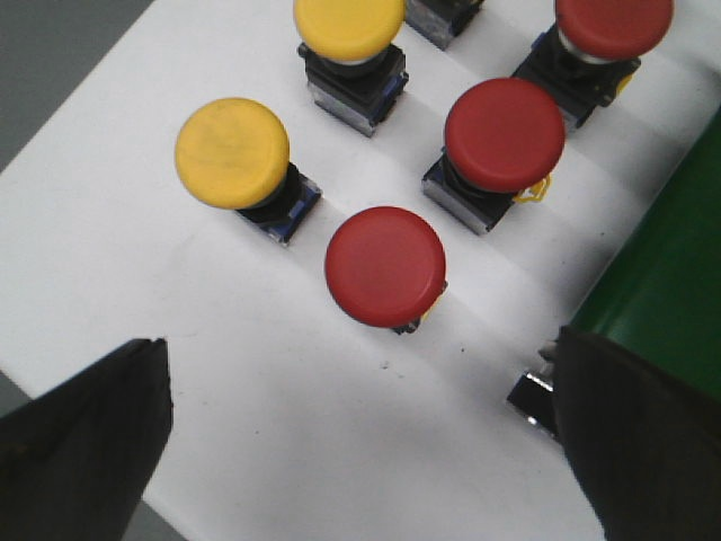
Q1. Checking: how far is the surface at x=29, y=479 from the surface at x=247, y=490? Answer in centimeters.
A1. around 18.8 cm

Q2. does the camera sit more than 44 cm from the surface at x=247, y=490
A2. no

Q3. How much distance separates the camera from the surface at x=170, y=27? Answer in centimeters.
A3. around 27.1 cm

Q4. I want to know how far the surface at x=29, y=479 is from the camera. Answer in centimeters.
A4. around 6.1 cm

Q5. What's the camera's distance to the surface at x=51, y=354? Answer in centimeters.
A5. around 24.6 cm

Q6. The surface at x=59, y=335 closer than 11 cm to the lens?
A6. no

